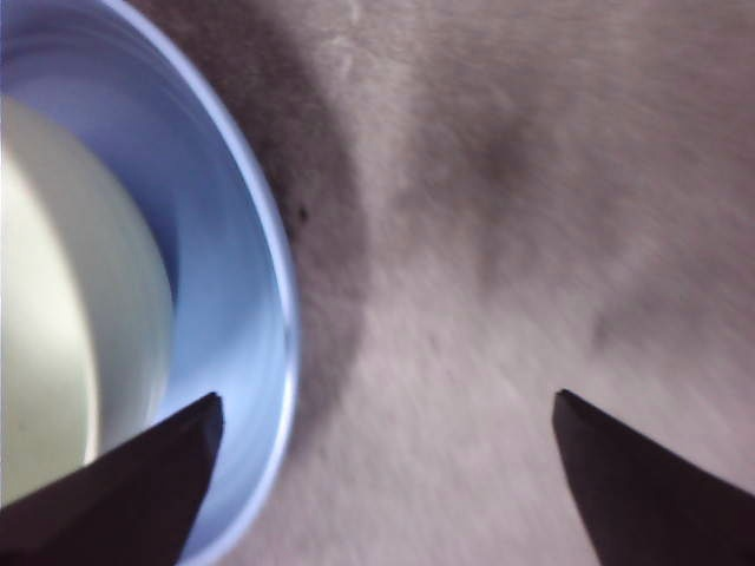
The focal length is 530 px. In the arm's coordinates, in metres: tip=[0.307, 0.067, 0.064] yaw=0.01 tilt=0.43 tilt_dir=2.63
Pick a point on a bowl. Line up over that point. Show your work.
Bowl: at (85, 61)
Where the gripper would land: (437, 362)
Gap right in the picture ≈ -0.118 m
Gap up in the picture ≈ 0.090 m
Picture right, in the arm's axes = (cos(yaw), sin(yaw)) = (cos(0.01), sin(0.01)) = (1.000, 0.010)
Picture up, in the arm's axes = (-sin(yaw), cos(yaw)) = (-0.010, 1.000)
Move = gap right × picture right + gap up × picture up = -0.118 × (1.000, 0.010) + 0.090 × (-0.010, 1.000) = (-0.119, 0.089) m
Goal = tip + move = (0.307, 0.067) + (-0.119, 0.089) = (0.188, 0.156) m
Distance to move = √((-0.119)² + 0.089²) = 0.149 m
Already lined up (within 0.02 m)? 0.149 ≥ 0.02, so no
